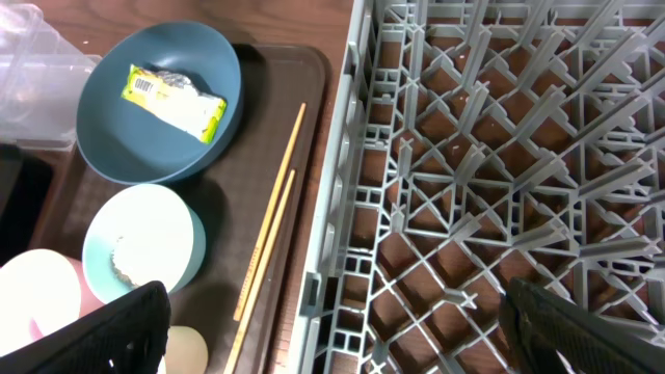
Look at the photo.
distance from camera to the wrapper, in cm? Answer in JSON.
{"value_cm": 38.1}

Is pixel <65, 69> set back farther from the camera than pixel <490, 193>? Answer in JSON.
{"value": true}

Between pixel <445, 286> and pixel <218, 49>, what's the distance, in cm? Answer in JSON.
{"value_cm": 35.1}

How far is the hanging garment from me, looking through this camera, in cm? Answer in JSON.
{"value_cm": null}

